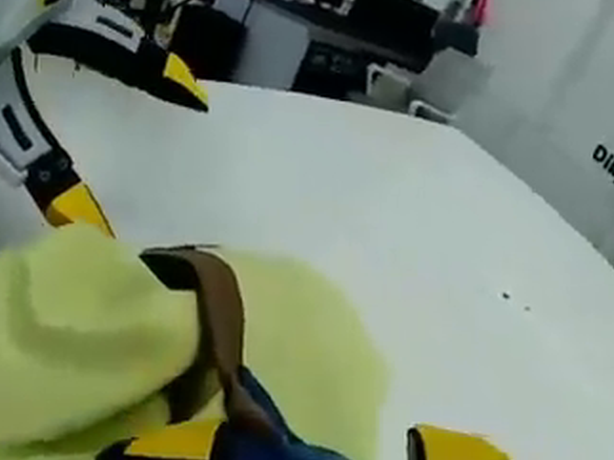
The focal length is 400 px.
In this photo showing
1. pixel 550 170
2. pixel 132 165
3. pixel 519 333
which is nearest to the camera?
pixel 132 165

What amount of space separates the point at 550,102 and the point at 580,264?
1920 millimetres

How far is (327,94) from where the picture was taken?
2.26 m

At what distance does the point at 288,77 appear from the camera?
2098 millimetres

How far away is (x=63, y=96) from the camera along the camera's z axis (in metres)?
0.37

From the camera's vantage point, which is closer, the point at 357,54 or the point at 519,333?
the point at 519,333

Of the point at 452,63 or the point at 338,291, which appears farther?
the point at 452,63

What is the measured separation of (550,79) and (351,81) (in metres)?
1.22

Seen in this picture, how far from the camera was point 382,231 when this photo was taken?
1.326 ft

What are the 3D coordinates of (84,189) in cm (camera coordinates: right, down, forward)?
(-11.2, -2.1, 18.1)

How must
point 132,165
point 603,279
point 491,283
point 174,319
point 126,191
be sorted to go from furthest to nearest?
point 603,279, point 491,283, point 132,165, point 126,191, point 174,319

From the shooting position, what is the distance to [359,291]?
31.3cm

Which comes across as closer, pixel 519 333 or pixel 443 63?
pixel 519 333

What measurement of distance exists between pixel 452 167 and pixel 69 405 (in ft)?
2.33

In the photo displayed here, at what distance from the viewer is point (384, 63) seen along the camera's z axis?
89.65 inches

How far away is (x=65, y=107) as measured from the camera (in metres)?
0.36

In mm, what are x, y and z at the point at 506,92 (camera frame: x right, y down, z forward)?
(1230, -861, 2182)

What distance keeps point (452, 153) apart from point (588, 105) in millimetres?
1970

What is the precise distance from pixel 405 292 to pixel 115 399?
260mm

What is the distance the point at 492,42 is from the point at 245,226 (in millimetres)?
2530

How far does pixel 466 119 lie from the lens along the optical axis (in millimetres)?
1987

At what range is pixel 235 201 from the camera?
34.3cm

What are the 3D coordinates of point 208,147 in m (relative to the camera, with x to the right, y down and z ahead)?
(-0.101, -0.085, 0.400)
